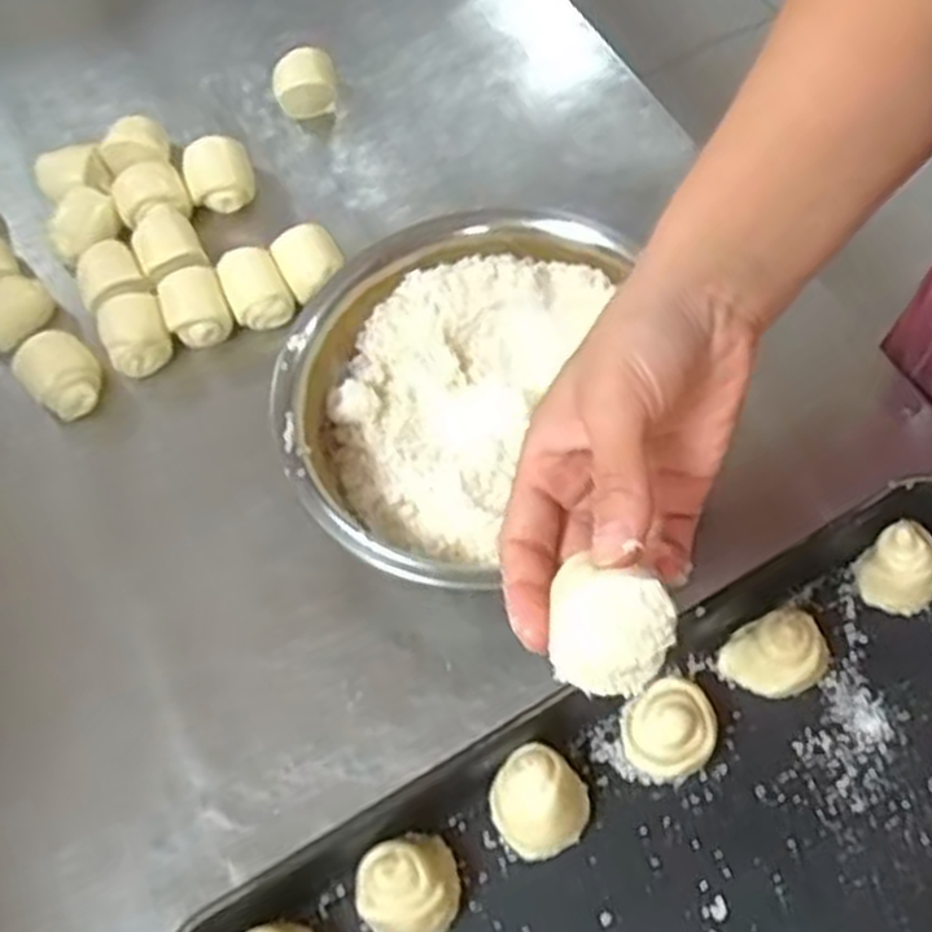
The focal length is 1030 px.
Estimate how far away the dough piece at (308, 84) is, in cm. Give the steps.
Endpoints: (304, 46), (304, 122)
Real span ~ 5.1 cm
Span in pixels = 122 - 46 = 76 px
Distance = focal length * real span / span in pixels = 1030 * 5.1 / 76 = 69.1 cm
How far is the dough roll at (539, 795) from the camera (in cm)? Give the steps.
Endpoints: (536, 742), (536, 862)
Real span ~ 5.1 cm
Span in pixels = 862 - 742 = 120 px
Distance = focal length * real span / span in pixels = 1030 * 5.1 / 120 = 43.8 cm
